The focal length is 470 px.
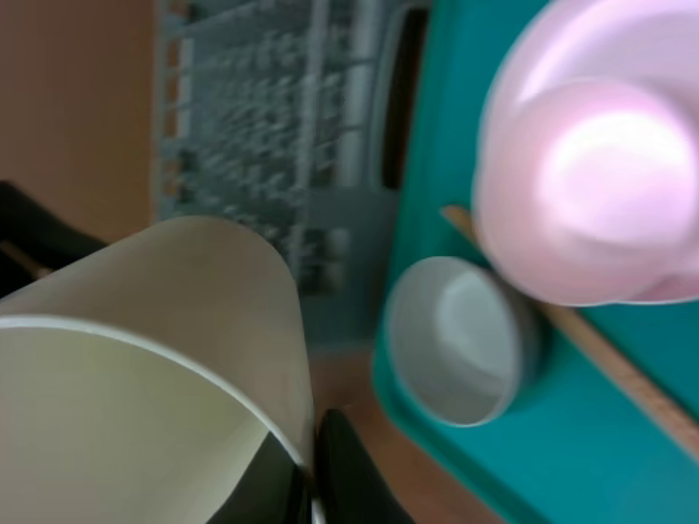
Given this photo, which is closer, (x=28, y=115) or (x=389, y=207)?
(x=389, y=207)

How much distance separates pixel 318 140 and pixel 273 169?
0.22 m

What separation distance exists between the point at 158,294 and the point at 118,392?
53 mm

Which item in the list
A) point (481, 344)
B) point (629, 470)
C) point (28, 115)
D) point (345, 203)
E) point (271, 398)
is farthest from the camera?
point (28, 115)

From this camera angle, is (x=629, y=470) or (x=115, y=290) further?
(x=629, y=470)

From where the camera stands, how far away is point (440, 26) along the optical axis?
37.6 centimetres

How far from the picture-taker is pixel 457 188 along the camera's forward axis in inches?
15.21

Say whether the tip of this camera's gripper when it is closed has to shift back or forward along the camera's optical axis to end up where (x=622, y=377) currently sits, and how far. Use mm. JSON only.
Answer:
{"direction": "forward", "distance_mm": 193}

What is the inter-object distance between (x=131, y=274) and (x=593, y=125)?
294 mm

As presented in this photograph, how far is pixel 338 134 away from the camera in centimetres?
39.5

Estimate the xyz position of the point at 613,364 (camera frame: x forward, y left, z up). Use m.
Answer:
(0.292, -0.156, -0.061)

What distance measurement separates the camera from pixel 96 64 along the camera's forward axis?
2.376ft

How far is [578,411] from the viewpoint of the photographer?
31.7 cm

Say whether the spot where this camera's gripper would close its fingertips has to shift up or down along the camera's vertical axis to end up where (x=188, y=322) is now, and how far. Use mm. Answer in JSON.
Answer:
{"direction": "up", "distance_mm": 25}

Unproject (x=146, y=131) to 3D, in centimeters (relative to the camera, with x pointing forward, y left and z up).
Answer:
(79.3, 35.4, 22.7)

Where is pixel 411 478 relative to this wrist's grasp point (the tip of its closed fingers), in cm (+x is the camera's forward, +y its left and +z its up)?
(35.8, -6.5, -17.0)

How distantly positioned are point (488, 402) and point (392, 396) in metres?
0.12

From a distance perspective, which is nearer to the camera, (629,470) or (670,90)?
(670,90)

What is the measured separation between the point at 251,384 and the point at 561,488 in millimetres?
333

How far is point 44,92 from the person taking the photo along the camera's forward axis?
0.70m

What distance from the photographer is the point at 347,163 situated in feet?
1.32

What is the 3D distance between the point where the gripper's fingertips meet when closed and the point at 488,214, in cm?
24.2

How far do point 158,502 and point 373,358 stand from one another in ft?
1.19

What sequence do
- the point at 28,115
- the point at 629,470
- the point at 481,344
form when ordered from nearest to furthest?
1. the point at 629,470
2. the point at 481,344
3. the point at 28,115

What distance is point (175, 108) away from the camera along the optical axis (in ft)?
2.49

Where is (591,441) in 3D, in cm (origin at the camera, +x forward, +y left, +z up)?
(31.1, -15.3, -11.4)

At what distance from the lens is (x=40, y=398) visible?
0.326ft
